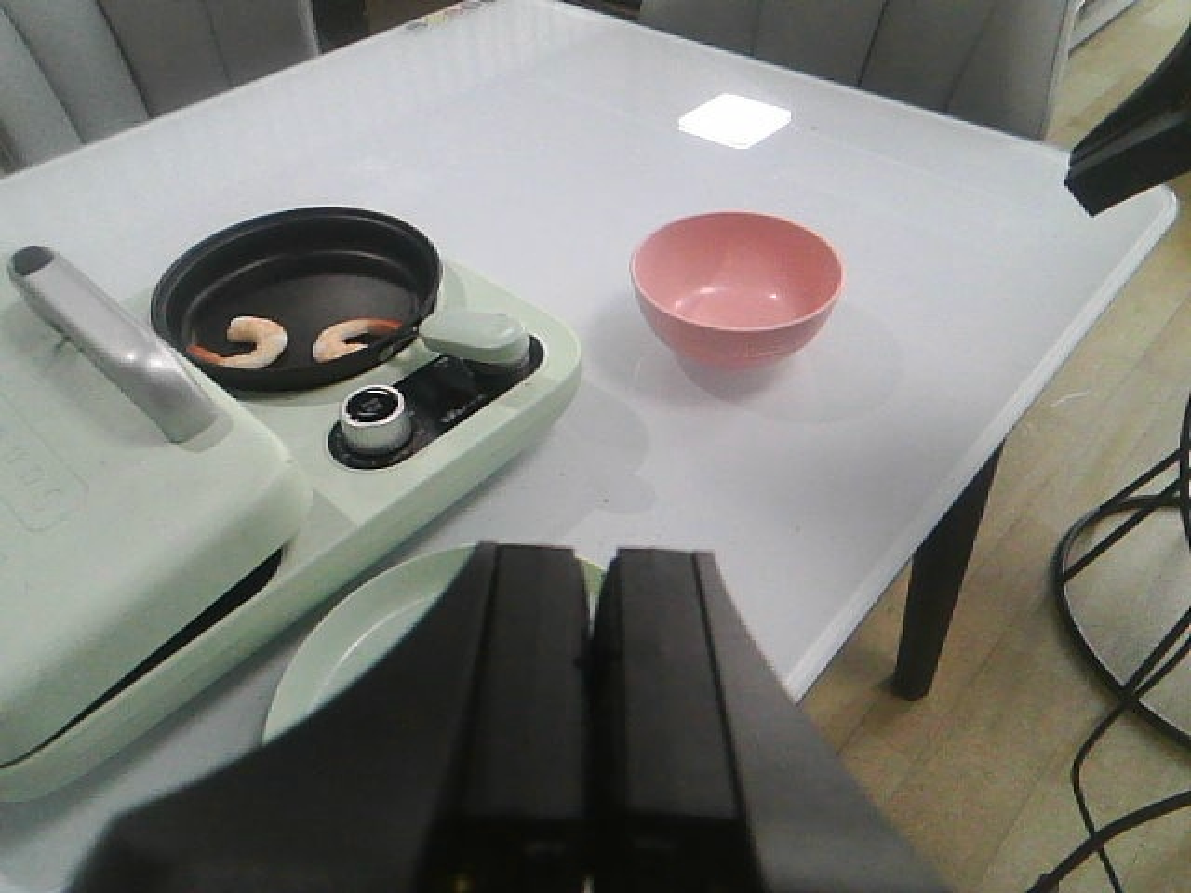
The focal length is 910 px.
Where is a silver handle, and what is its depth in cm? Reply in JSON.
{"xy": [118, 343], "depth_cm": 38.5}
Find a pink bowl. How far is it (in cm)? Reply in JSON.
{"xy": [737, 287], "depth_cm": 63.3}
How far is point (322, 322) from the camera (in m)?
0.551
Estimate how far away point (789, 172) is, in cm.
78.8
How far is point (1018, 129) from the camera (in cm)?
92.1
